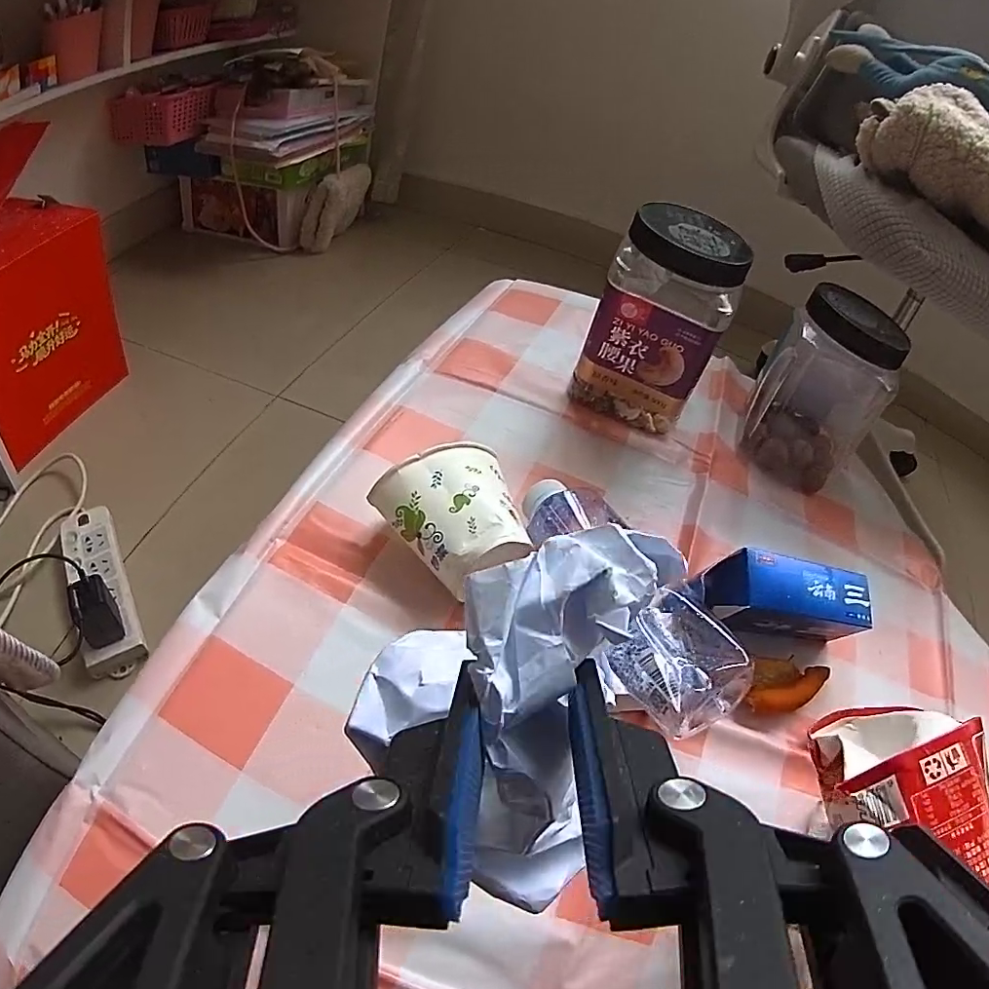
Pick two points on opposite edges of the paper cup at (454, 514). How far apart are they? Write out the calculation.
Physical size ≈ 6.8 cm
Edge pixels: (411, 546), (503, 479)
Size in pixels = √((503 − 411)² + (546 − 479)²) = 114 px
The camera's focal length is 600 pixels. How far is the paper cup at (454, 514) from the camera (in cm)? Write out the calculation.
Depth = focal length × physical size ÷ size in pixels = 600 × 6.8 ÷ 114 = 35.8 cm
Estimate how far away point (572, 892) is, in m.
0.258
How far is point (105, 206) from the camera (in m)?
0.892
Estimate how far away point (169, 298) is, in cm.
91.9
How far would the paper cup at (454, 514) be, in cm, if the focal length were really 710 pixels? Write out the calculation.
Depth = focal length × physical size ÷ size in pixels = 710 × 6.8 ÷ 114 = 42.4 cm
